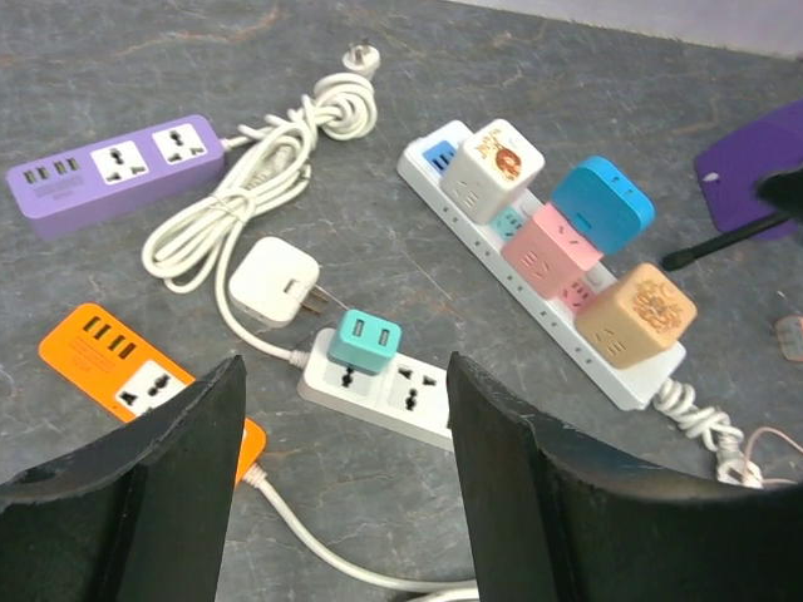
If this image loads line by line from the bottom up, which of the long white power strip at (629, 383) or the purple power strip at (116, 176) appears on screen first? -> the long white power strip
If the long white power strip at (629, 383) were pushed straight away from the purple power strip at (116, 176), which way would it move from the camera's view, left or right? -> right
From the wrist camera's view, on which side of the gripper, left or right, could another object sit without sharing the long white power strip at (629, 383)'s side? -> left
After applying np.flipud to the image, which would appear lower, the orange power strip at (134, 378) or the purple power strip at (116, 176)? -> the purple power strip
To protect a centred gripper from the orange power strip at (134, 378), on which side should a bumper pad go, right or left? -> left
